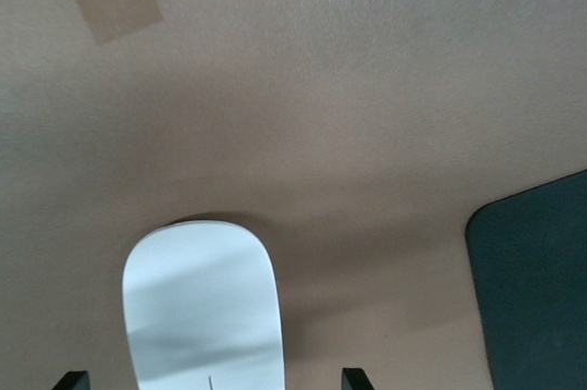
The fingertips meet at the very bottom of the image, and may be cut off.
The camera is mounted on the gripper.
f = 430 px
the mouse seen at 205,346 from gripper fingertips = 1.3 cm
